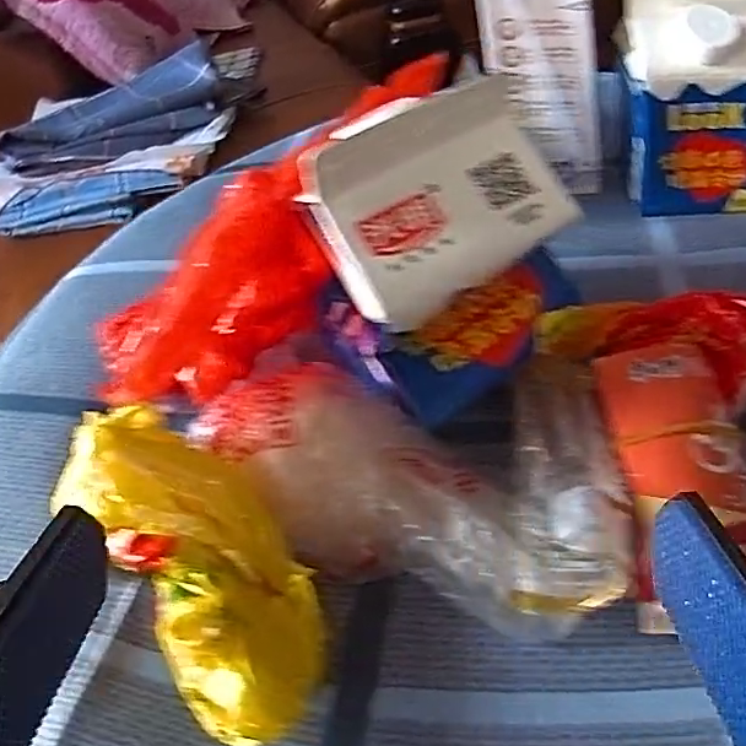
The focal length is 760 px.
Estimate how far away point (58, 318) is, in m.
0.353
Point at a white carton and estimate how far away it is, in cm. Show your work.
Pixel: (441, 222)
Opposite edges: (386, 111), (482, 284)
Size in the image = sqrt((482 - 386)**2 + (284 - 111)**2) = 198 px
Real size ~ 5.6 cm
Depth = focal length * real size / size in the image = 760 * 5.6 / 198 = 21.5 cm
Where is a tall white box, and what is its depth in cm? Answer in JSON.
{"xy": [534, 50], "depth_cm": 34.9}
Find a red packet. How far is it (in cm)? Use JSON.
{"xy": [688, 443], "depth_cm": 20.4}
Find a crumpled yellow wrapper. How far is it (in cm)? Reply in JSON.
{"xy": [209, 578], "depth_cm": 18.5}
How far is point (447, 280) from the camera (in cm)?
21.2
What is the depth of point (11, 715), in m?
0.076
